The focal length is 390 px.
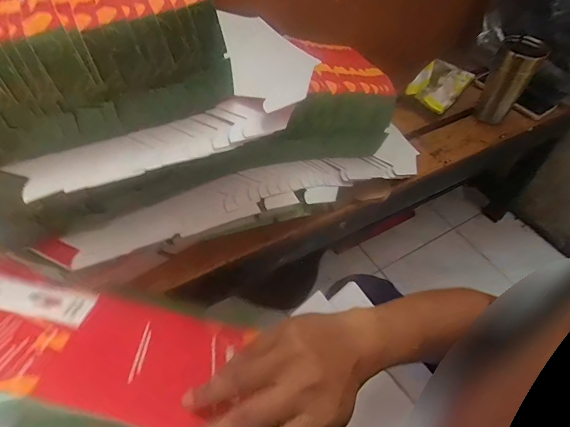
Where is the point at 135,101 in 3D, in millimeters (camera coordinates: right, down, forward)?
(-146, -109, 387)

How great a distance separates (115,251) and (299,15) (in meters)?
0.73

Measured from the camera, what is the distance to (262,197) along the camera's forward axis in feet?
1.77

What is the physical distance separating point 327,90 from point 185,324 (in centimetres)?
35.1

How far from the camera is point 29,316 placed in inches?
12.06

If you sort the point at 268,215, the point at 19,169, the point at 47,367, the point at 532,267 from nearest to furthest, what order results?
the point at 47,367
the point at 19,169
the point at 268,215
the point at 532,267

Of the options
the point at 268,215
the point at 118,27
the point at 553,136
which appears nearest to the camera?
the point at 118,27

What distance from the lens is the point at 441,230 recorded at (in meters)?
1.12

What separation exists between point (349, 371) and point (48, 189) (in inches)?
12.38

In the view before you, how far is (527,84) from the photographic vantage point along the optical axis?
70.5cm

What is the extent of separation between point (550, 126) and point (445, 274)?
454 millimetres

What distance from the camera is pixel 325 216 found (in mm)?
645

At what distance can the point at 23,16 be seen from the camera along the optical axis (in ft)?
1.09

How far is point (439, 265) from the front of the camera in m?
1.09

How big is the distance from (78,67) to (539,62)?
0.69 metres

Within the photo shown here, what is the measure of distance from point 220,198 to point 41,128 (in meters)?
0.22

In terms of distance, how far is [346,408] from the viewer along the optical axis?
262mm

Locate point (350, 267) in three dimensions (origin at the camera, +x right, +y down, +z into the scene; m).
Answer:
(0.176, 0.146, 1.065)

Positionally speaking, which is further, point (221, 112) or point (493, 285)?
point (493, 285)

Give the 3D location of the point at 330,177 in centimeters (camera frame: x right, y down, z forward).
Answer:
(7.0, -5.5, 60.5)

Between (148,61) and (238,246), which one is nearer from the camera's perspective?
(148,61)

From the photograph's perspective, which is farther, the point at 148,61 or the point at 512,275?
the point at 512,275

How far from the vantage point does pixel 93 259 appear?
464mm
